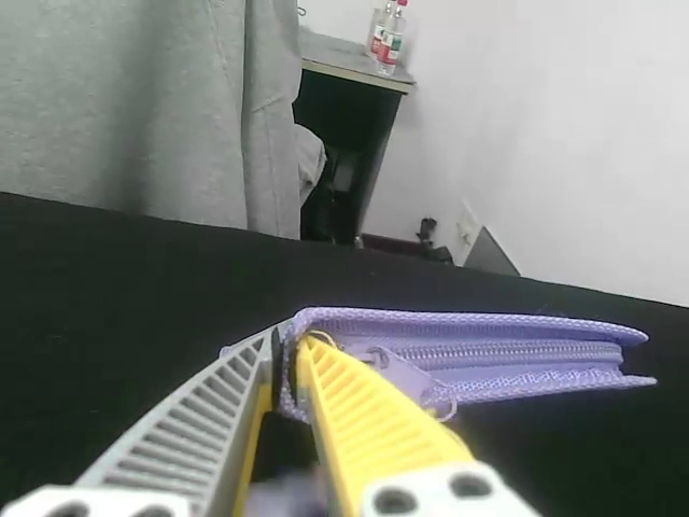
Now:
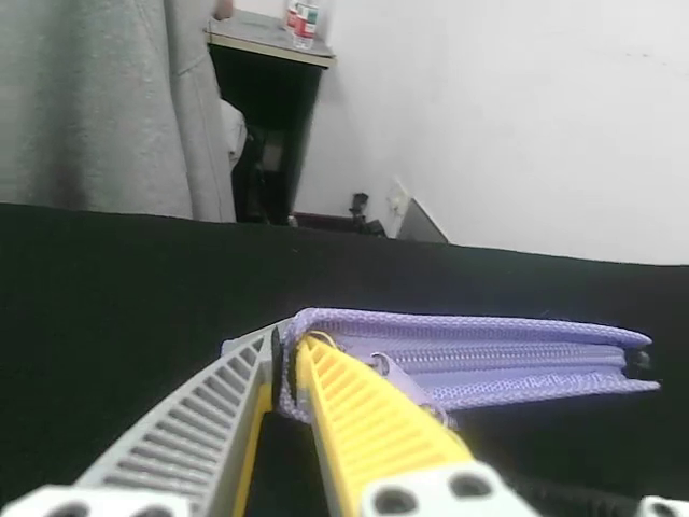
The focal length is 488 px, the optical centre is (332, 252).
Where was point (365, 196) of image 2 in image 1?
[433, 221]
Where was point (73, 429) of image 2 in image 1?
hidden
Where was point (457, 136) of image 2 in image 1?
[536, 167]
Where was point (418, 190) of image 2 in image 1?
[490, 218]
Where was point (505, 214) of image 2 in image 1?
[585, 252]
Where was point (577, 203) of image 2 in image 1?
[666, 246]
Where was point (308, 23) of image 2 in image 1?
[391, 49]
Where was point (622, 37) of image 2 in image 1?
out of view
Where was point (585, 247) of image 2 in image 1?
[672, 294]
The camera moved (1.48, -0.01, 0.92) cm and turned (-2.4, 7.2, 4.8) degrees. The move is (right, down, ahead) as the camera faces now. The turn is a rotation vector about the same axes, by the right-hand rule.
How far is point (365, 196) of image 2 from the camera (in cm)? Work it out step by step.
Same point in image 1: (433, 221)
Lens distortion: small
Without the rotation = (433, 221) rotated by (2.4, -7.2, -4.8) degrees = (367, 195)
Shift in x = 367 - 365 = 2 px, too small to triangulate
Depth by eye: about 212.4 cm
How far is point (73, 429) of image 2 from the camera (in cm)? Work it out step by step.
Same point in image 1: hidden, so can't triangulate
Depth by eye: about 27.1 cm
